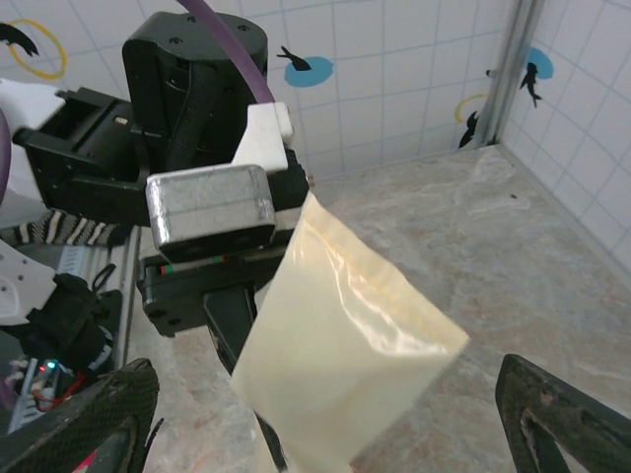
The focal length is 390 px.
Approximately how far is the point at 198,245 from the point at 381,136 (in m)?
0.70

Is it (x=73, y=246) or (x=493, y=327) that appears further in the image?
(x=73, y=246)

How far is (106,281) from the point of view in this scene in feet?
2.06

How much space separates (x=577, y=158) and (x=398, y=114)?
316 millimetres

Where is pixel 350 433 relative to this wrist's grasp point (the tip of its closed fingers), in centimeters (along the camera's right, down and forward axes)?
(0.6, 1.4, 0.1)

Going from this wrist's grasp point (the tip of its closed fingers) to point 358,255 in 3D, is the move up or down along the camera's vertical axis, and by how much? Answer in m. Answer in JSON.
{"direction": "up", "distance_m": 0.031}

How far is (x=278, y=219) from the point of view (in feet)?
0.49

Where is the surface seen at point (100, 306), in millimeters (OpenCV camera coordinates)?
(-331, 106, 579)

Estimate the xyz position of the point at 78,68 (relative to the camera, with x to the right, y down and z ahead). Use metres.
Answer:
(-0.354, -0.248, 0.561)

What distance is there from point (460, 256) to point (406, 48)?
36.5 cm

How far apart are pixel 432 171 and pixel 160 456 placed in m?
0.63

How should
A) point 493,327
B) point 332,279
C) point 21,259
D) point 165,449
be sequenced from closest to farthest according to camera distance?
point 332,279
point 21,259
point 165,449
point 493,327

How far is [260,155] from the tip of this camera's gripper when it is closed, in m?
0.08

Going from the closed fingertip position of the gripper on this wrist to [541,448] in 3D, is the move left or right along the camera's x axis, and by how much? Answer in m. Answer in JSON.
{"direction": "right", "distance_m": 0.044}

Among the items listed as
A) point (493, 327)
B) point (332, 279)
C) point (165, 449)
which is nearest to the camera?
point (332, 279)

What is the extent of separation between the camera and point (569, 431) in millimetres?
67

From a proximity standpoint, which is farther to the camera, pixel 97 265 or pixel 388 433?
pixel 97 265

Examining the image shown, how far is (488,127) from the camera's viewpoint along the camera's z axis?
2.632 feet

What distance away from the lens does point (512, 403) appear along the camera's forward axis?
0.09 meters

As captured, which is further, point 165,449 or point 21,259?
point 165,449

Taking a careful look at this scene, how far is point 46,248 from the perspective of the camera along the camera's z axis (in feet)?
2.25

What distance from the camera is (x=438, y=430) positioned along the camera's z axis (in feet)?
1.45

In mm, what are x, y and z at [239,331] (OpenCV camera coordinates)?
(-35, 41, 167)

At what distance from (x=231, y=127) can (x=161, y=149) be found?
5.0cm

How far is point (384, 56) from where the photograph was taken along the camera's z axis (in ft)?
2.16

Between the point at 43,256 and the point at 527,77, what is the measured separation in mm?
925

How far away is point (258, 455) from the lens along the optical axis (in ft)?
1.43
